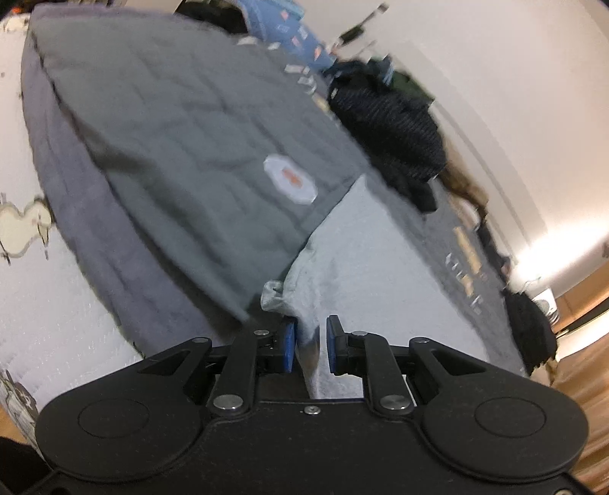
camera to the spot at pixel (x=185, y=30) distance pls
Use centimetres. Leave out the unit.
31.6
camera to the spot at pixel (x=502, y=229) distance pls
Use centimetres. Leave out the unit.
169.6
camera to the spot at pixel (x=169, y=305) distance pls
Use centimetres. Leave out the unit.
15.8
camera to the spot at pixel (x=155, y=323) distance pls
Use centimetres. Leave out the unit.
14.6
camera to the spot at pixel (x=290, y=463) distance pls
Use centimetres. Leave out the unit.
4.1
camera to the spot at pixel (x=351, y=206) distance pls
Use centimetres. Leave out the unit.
33.9
